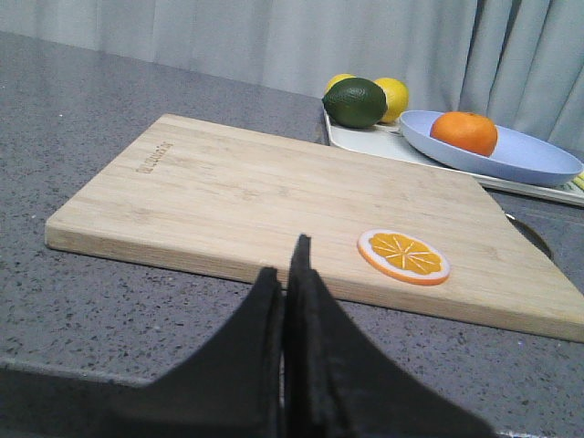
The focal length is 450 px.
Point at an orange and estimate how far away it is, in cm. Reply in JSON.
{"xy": [469, 131], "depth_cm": 51.9}
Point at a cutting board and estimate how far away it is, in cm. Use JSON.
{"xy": [205, 198], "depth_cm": 31.0}
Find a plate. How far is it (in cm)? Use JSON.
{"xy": [548, 159], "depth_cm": 60.2}
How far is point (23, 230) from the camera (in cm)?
26.2
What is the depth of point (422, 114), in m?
0.667
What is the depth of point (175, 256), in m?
0.252
